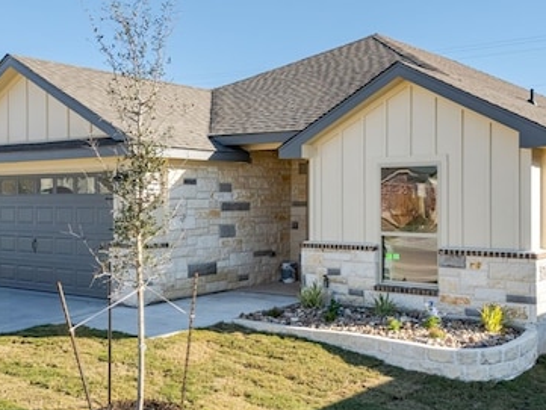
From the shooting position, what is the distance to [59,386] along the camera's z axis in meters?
6.57

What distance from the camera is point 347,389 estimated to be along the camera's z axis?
6.71 metres

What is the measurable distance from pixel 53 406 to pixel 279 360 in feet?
8.64

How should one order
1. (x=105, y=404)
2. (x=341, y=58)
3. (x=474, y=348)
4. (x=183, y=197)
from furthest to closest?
(x=341, y=58) > (x=183, y=197) > (x=474, y=348) > (x=105, y=404)

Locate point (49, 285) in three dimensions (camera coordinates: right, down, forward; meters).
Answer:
(-4.34, 1.57, 12.41)

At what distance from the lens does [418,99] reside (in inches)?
354

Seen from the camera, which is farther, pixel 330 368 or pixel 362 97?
pixel 362 97

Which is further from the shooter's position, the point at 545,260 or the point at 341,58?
the point at 341,58

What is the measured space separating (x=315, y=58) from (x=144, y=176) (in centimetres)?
1002

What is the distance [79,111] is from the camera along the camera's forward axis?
11.0 meters

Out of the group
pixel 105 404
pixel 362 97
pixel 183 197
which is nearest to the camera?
pixel 105 404

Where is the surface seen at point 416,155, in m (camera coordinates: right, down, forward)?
(2.16, -0.75, 8.98)

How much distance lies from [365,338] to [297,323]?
55.6 inches

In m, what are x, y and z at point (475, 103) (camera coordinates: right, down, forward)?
(2.79, -1.39, 8.16)

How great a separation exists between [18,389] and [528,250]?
249 inches

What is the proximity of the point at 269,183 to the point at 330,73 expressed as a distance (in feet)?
9.32

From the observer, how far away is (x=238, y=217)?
495 inches

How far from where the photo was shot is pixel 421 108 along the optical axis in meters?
8.96

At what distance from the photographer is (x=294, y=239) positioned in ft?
45.7

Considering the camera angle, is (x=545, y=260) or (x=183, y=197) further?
(x=183, y=197)

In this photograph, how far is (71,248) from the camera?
11990 millimetres

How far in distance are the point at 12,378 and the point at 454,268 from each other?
5.76 m

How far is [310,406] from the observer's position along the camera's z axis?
6.18 meters
